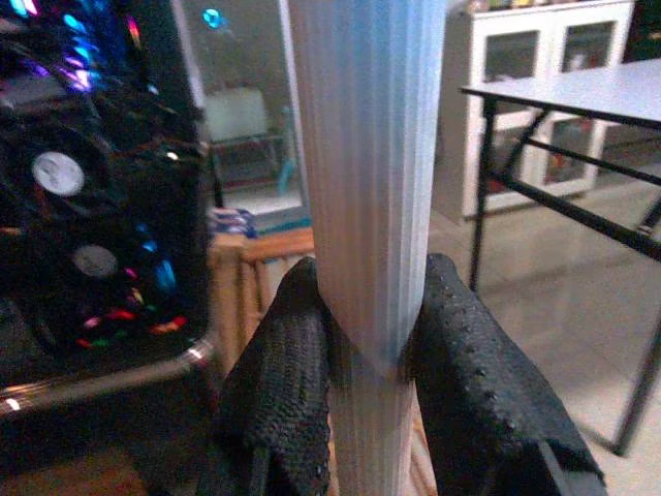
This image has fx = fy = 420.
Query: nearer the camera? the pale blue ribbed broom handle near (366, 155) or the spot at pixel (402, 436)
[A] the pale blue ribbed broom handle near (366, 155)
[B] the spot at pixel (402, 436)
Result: [A] the pale blue ribbed broom handle near (366, 155)
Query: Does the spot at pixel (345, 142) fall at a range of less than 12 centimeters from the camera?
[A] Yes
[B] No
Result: [A] Yes
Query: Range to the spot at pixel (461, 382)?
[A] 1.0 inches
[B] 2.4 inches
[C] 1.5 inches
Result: [B] 2.4 inches
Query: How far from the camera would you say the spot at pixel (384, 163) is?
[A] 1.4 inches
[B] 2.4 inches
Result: [B] 2.4 inches
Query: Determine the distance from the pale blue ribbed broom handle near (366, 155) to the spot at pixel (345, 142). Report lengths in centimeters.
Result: 0.4 centimeters
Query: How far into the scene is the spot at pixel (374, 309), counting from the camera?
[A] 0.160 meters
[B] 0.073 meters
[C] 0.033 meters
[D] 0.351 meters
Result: [B] 0.073 meters
